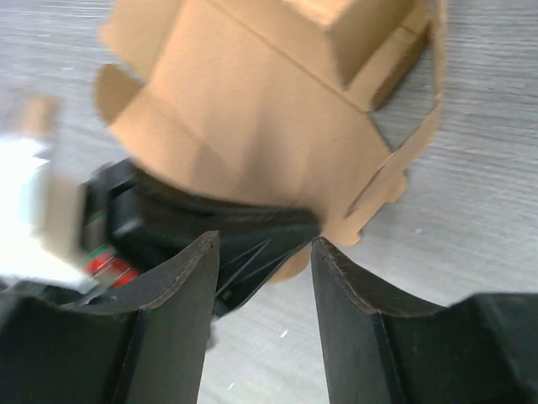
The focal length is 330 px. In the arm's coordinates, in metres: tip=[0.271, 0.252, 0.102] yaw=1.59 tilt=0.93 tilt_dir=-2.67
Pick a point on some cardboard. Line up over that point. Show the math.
Cardboard: at (250, 98)
Going straight down, the gripper lands at: (317, 225)
Offset right in the picture ≈ -0.057 m
Offset up in the picture ≈ 0.086 m
Picture right, in the arm's axes = (cos(yaw), sin(yaw)) = (cos(1.59), sin(1.59)) = (-0.019, 1.000)
Picture up, in the arm's axes = (-sin(yaw), cos(yaw)) = (-1.000, -0.019)
Move = offset right × picture right + offset up × picture up = -0.057 × (-0.019, 1.000) + 0.086 × (-1.000, -0.019) = (-0.085, -0.059) m
New position = tip + move = (0.271, 0.252) + (-0.085, -0.059) = (0.186, 0.193) m
Distance to move = √((-0.085)² + (-0.059)²) = 0.103 m
Lined up before the move (within 0.02 m)? 0.103 ≥ 0.02, so no
